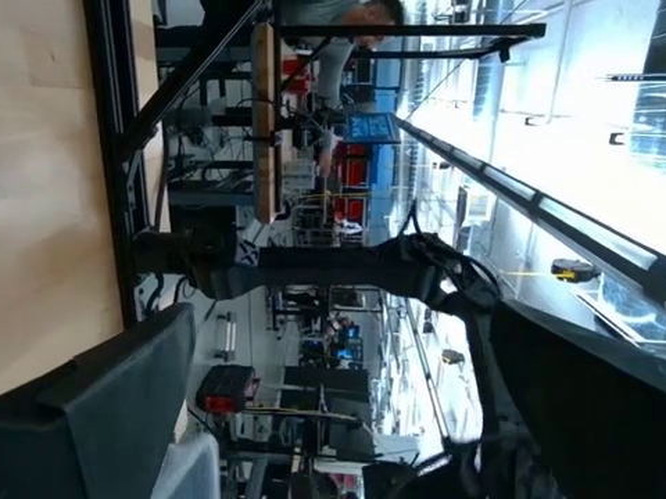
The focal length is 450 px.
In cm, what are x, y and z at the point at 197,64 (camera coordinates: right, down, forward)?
(-14.9, -20.3, 48.1)

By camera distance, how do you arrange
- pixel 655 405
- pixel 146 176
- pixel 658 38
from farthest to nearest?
pixel 658 38, pixel 146 176, pixel 655 405

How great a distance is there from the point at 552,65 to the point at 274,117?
111.51 inches

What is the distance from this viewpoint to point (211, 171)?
9.630ft

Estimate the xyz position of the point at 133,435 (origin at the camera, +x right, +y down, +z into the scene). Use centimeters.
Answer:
(-3.4, 3.2, 7.4)

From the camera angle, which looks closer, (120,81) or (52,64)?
(52,64)

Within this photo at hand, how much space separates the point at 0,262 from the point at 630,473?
0.432m

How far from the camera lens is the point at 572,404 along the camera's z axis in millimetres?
83

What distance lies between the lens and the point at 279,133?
72.25 inches

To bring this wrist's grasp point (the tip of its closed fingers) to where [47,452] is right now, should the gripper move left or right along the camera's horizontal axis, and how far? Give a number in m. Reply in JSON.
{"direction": "left", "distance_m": 0.036}

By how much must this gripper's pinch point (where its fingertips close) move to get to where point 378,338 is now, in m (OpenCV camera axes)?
(0.478, 0.958, 4.886)

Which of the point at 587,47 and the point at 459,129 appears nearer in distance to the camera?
the point at 587,47

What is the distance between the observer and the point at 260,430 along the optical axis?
3.977 metres

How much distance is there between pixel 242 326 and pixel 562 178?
3028 mm

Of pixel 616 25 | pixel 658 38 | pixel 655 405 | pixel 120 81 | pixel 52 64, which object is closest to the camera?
pixel 655 405

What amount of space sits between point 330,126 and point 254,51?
534 mm

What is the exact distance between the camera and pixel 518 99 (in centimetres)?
411.9

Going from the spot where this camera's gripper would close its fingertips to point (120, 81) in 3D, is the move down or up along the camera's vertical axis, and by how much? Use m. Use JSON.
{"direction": "up", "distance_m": 0.220}

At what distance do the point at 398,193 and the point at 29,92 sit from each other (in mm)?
4649

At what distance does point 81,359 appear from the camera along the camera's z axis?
0.071 m

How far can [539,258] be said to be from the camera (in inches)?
159.08

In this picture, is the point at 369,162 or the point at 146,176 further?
the point at 369,162

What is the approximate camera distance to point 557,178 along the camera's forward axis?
139.64 inches

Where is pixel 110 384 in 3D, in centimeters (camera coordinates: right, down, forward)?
(-3.4, 2.1, 6.6)

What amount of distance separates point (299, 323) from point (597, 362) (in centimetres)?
527.7

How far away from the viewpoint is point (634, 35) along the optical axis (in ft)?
9.070

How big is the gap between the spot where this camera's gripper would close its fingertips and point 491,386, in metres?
0.393
